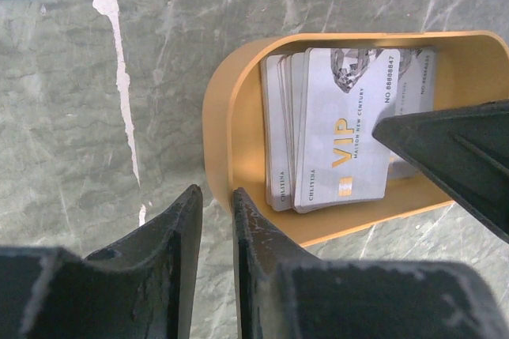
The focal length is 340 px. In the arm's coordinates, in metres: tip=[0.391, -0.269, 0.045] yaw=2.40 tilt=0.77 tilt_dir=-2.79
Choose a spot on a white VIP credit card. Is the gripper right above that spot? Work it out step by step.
White VIP credit card: pixel (351, 76)
Spot straight below the gripper: (205, 182)
Offset right in the picture ≈ 0.077 m
Offset up in the picture ≈ 0.050 m
Picture right, in the arm's axes = (cos(yaw), sin(yaw)) = (cos(2.40), sin(2.40)) = (-0.737, 0.675)
Picture up, in the arm's axes = (-sin(yaw), cos(yaw)) = (-0.675, -0.737)
Move = offset right × picture right + offset up × picture up = 0.077 × (-0.737, 0.675) + 0.050 × (-0.675, -0.737) = (-0.090, 0.015) m
Target = tip + move = (0.391, -0.269) + (-0.090, 0.015) = (0.301, -0.254) m
Distance to move = √((-0.090)² + 0.015²) = 0.091 m
Lined up (within 0.02 m)? 0.091 ≥ 0.02, so no
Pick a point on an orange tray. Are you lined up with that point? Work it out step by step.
Orange tray: pixel (474, 62)
Spot straight below the gripper: (205, 182)
Offset right in the picture ≈ 0.177 m
Offset up in the picture ≈ 0.059 m
Picture right, in the arm's axes = (cos(yaw), sin(yaw)) = (cos(2.40), sin(2.40)) = (-0.737, 0.675)
Picture up, in the arm's axes = (-sin(yaw), cos(yaw)) = (-0.675, -0.737)
Move = offset right × picture right + offset up × picture up = 0.177 × (-0.737, 0.675) + 0.059 × (-0.675, -0.737) = (-0.170, 0.076) m
Target = tip + move = (0.391, -0.269) + (-0.170, 0.076) = (0.221, -0.193) m
Distance to move = √((-0.170)² + 0.076²) = 0.186 m
Lined up (within 0.02 m)? 0.186 ≥ 0.02, so no
